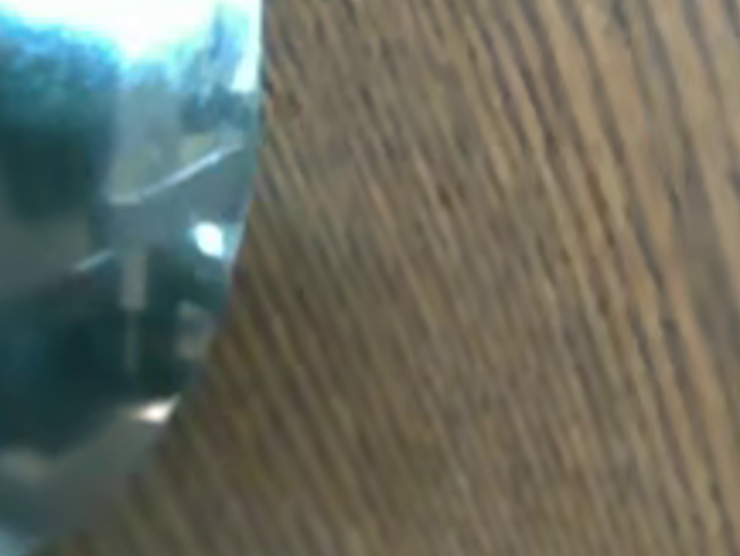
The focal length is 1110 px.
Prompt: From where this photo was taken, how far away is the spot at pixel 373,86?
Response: 3.0 in

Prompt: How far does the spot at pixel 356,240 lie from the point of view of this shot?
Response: 3.2 in

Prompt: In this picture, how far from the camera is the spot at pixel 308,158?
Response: 3.1 in

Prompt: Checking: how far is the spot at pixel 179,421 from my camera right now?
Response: 3.4 in

